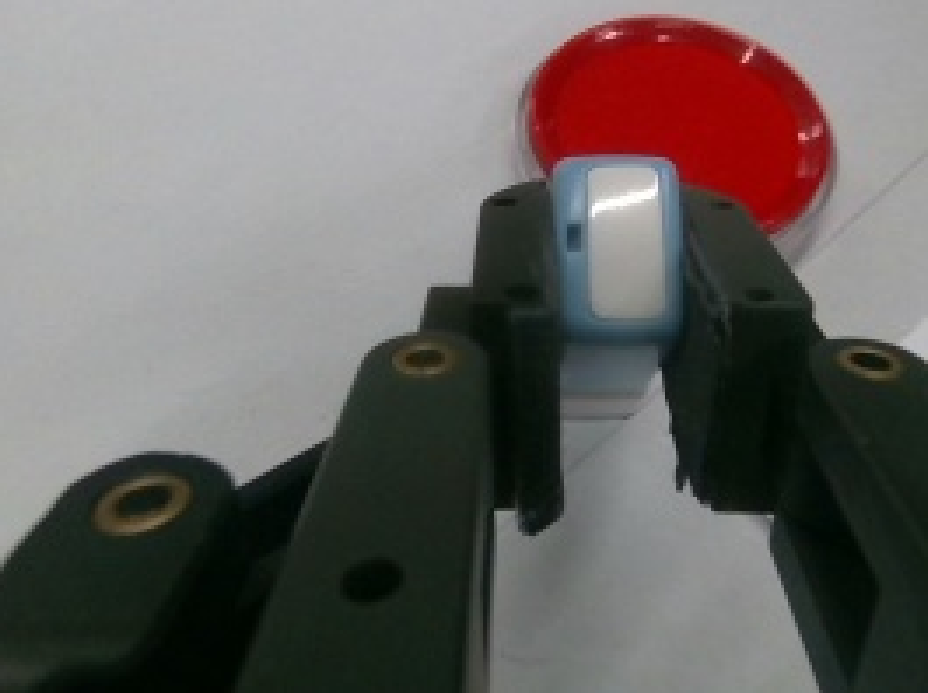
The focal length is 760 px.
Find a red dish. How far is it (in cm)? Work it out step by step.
Position in the image: (677, 117)
Opposite edges: (538, 71), (831, 154)
Size in the image = sqrt((831 - 538)^2 + (154 - 71)^2) = 305 px
Physical size: about 7.5 cm
Distance from the camera = focal length * physical size / size in the image = 760 * 7.5 / 305 = 18.7 cm
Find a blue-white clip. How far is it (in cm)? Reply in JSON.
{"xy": [614, 246], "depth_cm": 10.1}
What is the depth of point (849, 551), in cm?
7.8
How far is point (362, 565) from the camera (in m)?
0.054
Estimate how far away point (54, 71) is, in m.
0.197
